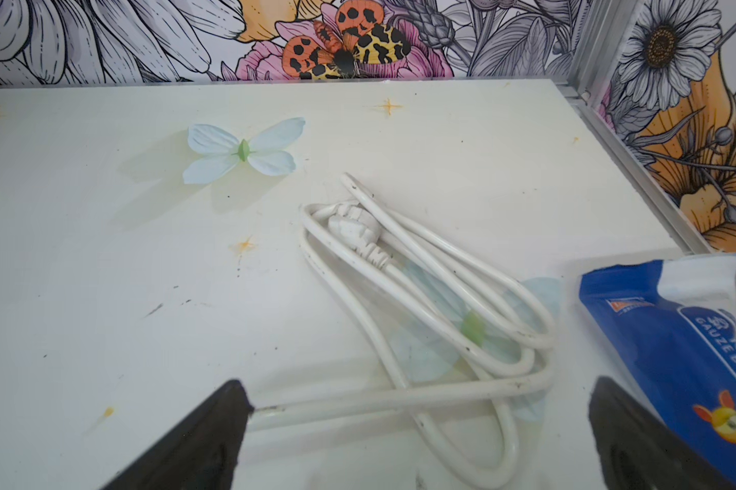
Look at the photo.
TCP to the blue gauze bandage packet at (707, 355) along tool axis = 55 millimeters
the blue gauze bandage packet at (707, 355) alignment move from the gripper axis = 138 millimeters to the right; 50 millimeters down
